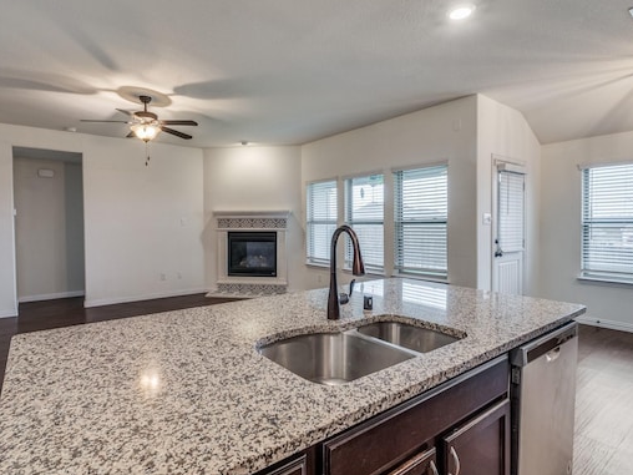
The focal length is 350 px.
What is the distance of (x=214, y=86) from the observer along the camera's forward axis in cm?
361

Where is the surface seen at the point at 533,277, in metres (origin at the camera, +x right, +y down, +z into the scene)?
(3.01, 0.56, 5.18)

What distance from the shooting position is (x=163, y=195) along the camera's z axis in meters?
6.18

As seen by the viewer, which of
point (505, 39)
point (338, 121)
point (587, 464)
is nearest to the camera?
point (587, 464)

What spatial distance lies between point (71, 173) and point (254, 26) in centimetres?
549

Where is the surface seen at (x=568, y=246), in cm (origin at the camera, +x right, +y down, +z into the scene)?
(340, 12, 507)

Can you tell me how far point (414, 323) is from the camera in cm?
165

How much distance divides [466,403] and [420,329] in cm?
45

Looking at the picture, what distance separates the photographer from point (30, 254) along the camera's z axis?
230 inches

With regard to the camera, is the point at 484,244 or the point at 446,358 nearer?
the point at 446,358

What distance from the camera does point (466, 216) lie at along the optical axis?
4.14 metres

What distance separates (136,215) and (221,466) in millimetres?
6109

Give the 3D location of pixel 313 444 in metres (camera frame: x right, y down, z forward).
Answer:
(-0.01, 0.45, 0.77)

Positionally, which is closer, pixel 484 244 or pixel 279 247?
pixel 484 244

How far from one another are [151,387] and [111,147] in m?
5.85

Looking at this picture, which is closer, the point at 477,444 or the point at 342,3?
the point at 477,444

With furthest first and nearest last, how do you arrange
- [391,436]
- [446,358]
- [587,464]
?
[587,464], [446,358], [391,436]

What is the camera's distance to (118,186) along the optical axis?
5.70 m

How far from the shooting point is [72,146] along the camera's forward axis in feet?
17.2

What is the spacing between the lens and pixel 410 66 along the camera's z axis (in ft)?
10.9

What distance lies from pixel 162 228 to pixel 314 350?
5.49 metres

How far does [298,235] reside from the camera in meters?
6.48

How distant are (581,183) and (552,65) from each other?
2228mm
